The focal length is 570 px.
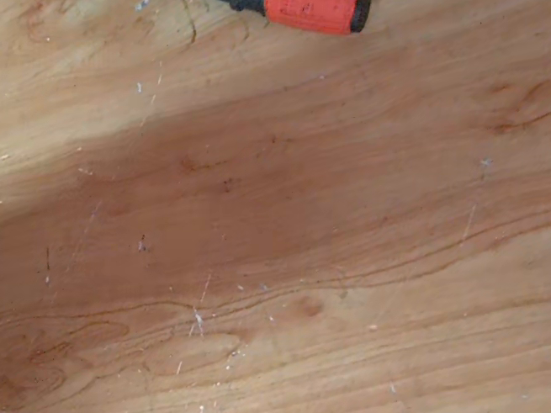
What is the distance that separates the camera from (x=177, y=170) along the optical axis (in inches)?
10.52

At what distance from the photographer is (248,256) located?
0.823 ft

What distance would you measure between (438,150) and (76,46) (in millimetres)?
181

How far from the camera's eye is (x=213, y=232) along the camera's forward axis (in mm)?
256

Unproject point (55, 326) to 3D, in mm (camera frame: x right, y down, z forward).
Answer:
(-105, 53, 252)

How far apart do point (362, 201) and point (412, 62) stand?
5.8 centimetres

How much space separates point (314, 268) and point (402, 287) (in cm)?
3.4

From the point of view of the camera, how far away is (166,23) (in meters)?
0.291

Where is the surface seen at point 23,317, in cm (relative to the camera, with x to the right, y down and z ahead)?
(-12.3, 5.0, 25.5)

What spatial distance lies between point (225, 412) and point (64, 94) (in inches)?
6.80

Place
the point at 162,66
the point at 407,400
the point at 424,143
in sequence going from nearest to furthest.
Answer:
the point at 407,400
the point at 424,143
the point at 162,66

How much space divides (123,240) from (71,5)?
0.131 m

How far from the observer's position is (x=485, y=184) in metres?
0.248

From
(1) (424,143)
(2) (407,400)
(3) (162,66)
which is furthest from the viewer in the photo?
(3) (162,66)

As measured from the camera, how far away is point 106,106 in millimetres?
283

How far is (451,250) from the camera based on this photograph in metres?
0.242

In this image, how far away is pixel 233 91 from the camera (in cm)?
27.5

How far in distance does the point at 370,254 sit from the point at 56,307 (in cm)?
14.2

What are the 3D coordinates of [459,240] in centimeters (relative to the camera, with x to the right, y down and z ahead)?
(6.6, 1.4, 24.3)

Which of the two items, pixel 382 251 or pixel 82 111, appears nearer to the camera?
pixel 382 251

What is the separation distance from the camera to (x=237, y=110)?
0.272 m

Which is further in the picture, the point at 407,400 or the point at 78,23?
the point at 78,23
